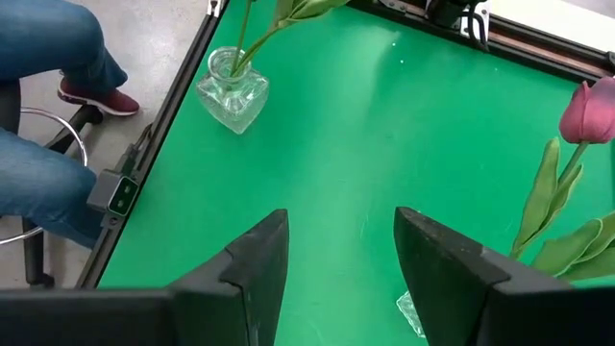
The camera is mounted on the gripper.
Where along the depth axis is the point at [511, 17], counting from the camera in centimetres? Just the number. 57.9
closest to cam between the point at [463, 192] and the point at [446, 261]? point at [446, 261]
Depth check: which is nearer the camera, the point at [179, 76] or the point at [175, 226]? point at [175, 226]
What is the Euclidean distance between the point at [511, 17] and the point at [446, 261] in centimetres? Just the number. 69.0
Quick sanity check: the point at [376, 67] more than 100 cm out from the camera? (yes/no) No.
